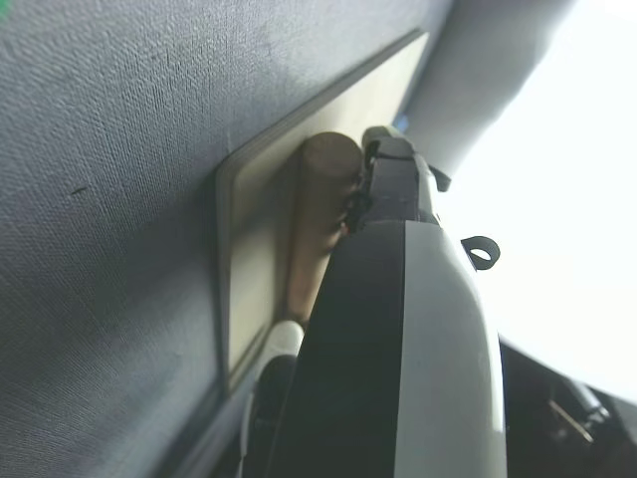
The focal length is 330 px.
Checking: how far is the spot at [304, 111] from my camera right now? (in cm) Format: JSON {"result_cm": 14.6}
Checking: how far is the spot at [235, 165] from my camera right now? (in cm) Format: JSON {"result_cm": 11.4}
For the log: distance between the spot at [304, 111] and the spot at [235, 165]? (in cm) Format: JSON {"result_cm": 5.0}
